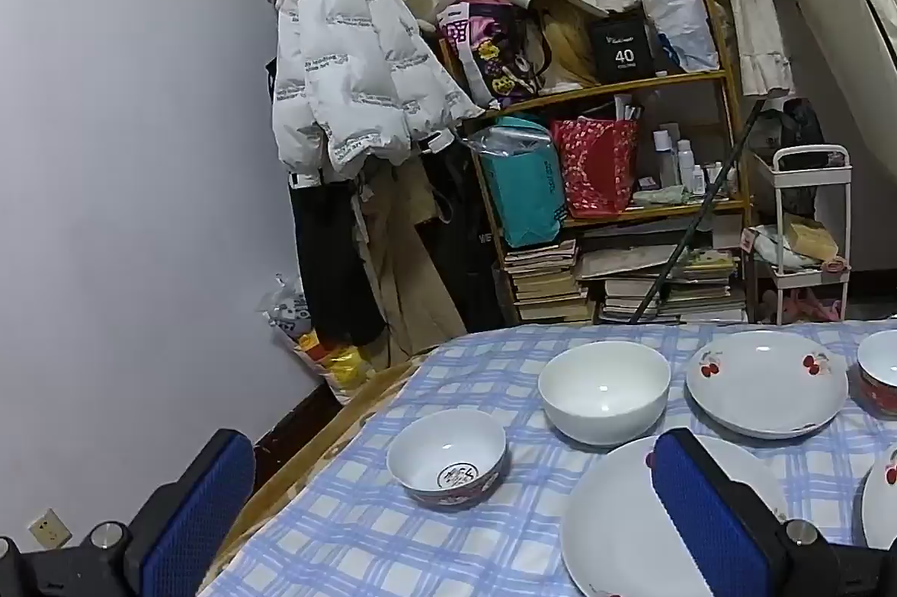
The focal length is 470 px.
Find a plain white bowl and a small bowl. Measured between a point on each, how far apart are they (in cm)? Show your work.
Plain white bowl: at (602, 391), depth: about 49.4 cm
Small bowl: at (450, 455), depth: about 46.6 cm
Difference in the image plane: about 17.8 cm
Depth difference = 49.4 - 46.6 = 2.8 cm
Straight-line distance = sqrt(difference in the image plane^2 + depth difference^2) = sqrt(17.8^2 + 2.8^2) = 18.0 cm
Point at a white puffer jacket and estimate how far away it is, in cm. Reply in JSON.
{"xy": [360, 87], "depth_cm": 87.8}
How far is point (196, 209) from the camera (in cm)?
111.3
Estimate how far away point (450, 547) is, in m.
0.369
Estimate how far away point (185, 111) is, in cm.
107.6
